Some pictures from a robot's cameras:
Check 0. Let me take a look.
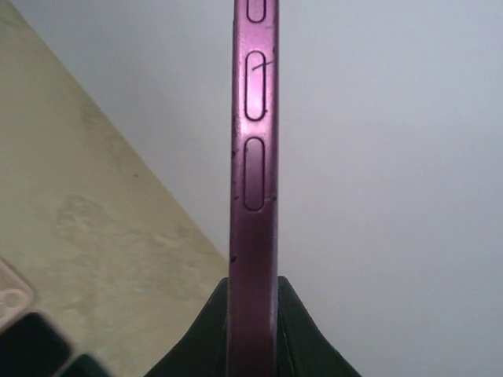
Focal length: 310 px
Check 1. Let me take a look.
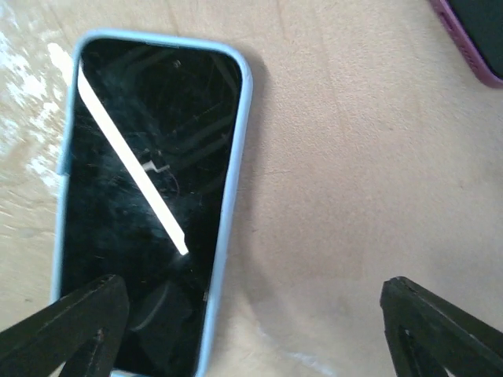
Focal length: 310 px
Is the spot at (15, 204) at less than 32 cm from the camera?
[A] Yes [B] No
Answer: A
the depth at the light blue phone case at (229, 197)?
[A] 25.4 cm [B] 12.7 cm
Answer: B
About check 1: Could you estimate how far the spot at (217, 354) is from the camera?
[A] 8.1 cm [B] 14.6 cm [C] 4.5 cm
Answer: B
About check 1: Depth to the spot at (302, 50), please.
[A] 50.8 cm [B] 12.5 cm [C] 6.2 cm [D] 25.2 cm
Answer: B
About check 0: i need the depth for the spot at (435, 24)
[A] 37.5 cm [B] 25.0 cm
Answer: A
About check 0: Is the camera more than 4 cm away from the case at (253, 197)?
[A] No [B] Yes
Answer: B
